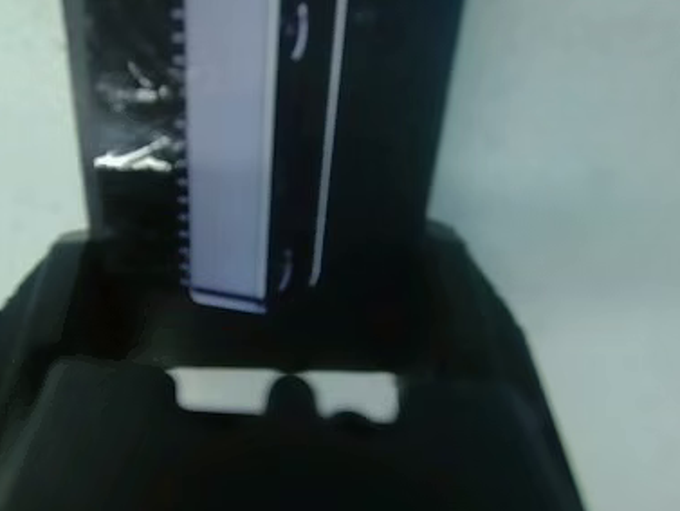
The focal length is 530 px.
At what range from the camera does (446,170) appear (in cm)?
11.9

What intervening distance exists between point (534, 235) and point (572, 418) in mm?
49

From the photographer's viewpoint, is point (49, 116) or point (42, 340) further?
point (49, 116)

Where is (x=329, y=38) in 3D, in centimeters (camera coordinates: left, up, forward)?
(0.2, 3.2, 8.2)

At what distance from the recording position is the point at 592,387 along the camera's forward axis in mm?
140

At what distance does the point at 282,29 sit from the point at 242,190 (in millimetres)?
25

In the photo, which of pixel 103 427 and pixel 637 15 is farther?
pixel 637 15

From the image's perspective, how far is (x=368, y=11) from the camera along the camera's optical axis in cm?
8.2

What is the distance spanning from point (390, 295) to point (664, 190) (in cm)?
7.3

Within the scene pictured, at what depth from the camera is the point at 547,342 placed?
0.134 m

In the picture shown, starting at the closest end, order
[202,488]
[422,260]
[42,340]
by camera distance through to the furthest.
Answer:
[202,488]
[42,340]
[422,260]

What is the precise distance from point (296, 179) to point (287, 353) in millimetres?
33

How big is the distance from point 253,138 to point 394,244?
0.103 ft

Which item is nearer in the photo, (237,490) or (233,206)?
(237,490)

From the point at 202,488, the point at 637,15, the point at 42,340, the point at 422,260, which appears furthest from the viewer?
the point at 637,15

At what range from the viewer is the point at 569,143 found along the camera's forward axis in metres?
0.124

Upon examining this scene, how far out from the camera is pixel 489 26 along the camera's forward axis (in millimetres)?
114

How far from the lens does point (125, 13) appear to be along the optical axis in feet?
0.248

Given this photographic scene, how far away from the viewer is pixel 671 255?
5.34 inches

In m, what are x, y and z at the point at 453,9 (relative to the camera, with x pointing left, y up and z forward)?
(-0.017, 0.037, 0.086)

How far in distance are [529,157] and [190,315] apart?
7.9 cm

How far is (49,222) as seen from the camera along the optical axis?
0.103 meters

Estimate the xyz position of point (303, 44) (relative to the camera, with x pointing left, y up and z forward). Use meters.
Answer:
(0.006, 0.032, 0.081)
